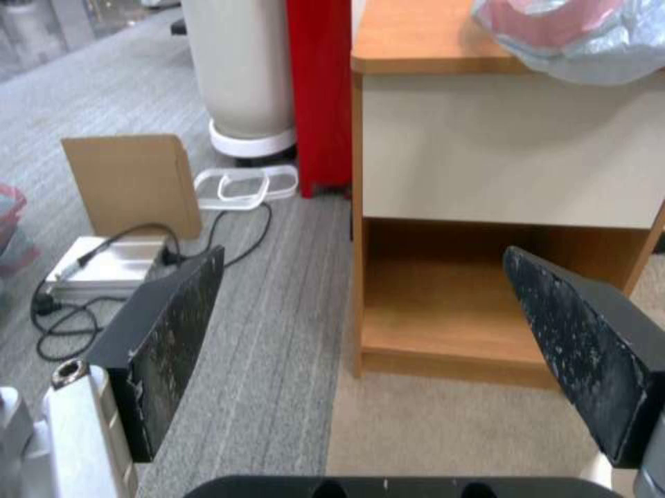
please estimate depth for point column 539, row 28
0.278 m
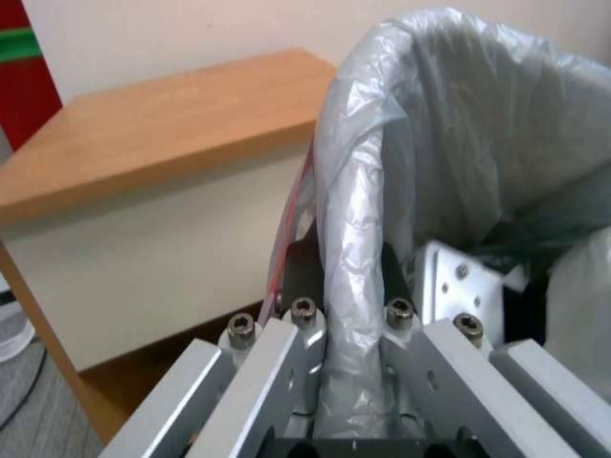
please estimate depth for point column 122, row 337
0.344 m
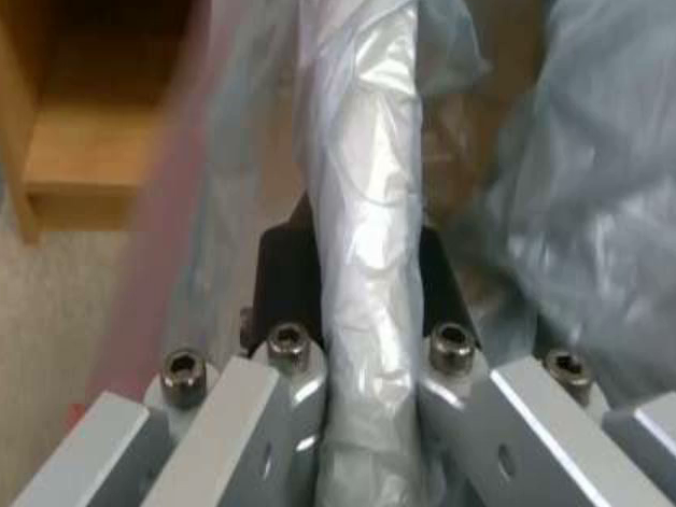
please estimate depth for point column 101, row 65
0.548 m
